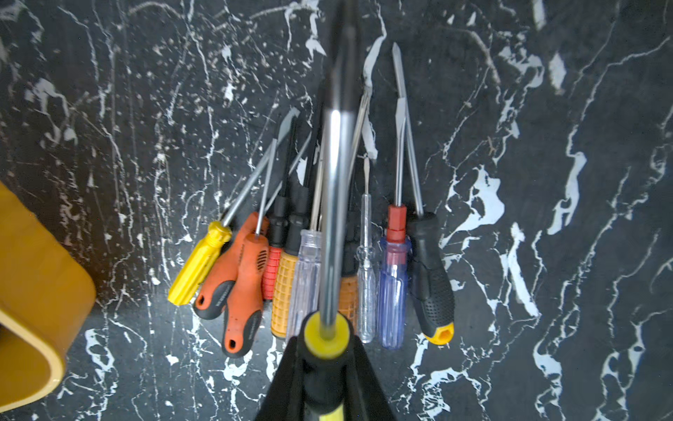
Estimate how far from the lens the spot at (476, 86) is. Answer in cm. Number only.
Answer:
15
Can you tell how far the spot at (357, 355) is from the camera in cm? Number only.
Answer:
7
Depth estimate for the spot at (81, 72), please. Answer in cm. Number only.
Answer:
16
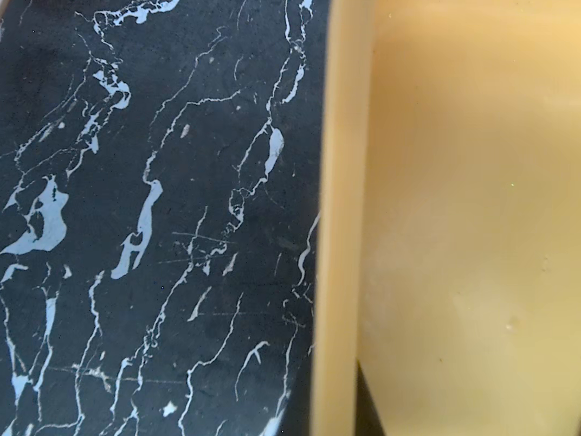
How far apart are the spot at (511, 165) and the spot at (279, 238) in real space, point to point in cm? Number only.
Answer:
12
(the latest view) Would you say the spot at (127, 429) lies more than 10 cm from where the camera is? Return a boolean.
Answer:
True
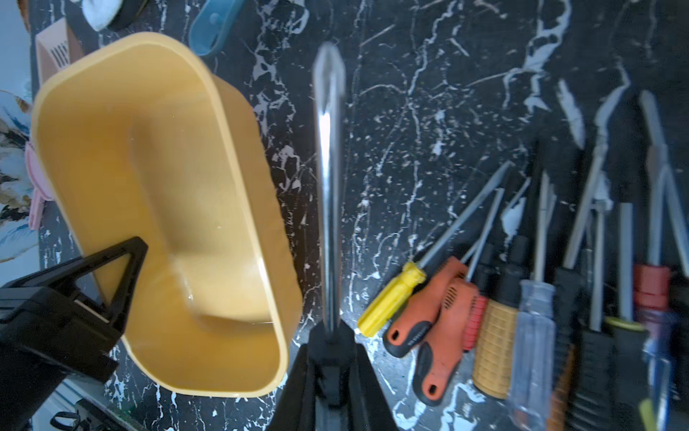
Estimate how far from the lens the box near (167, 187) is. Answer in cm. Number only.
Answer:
24
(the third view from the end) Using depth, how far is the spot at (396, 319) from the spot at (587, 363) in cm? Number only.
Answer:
16
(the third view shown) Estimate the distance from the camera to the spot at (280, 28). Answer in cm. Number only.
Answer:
23
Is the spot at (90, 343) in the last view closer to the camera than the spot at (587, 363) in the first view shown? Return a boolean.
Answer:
True
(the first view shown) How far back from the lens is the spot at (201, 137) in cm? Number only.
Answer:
17
